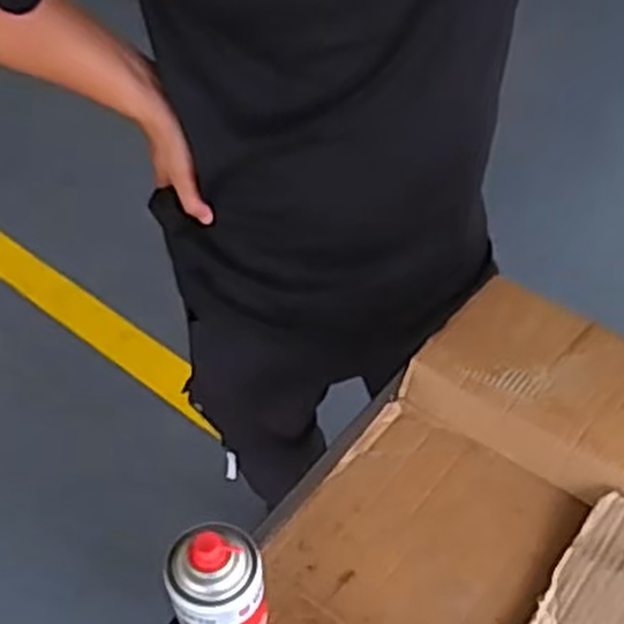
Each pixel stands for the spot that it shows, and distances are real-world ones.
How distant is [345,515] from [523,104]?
84.08 inches

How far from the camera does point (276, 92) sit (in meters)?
0.812

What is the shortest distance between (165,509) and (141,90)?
3.537ft

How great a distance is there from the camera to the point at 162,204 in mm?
951

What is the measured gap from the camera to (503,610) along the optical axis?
74.0 centimetres

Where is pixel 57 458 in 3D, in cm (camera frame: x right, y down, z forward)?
(-56.9, 32.5, 193.8)

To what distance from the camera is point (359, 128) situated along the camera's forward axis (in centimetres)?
81.7

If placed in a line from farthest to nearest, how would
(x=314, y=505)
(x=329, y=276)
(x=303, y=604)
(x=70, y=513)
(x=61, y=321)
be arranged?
1. (x=61, y=321)
2. (x=70, y=513)
3. (x=329, y=276)
4. (x=314, y=505)
5. (x=303, y=604)

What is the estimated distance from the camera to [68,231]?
2686 mm

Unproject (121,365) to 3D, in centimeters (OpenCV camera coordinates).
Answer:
(-42.6, 11.8, 197.6)

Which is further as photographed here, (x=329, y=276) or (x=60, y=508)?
(x=60, y=508)

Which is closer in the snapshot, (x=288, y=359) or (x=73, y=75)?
(x=73, y=75)

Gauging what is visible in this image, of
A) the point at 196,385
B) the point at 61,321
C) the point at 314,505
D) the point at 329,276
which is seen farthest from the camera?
the point at 61,321

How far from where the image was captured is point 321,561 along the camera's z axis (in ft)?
2.545

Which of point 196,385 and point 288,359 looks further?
point 196,385

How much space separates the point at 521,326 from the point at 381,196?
186 mm

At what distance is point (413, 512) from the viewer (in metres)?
0.811

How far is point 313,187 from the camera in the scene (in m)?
0.869

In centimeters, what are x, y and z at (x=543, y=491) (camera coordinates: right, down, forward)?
(20.7, 16.3, 82.0)

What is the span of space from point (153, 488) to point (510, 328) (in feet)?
3.601

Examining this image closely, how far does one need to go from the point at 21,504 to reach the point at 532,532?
55.07 inches

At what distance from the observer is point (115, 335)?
6.646 feet

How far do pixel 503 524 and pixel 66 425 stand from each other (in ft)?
4.521
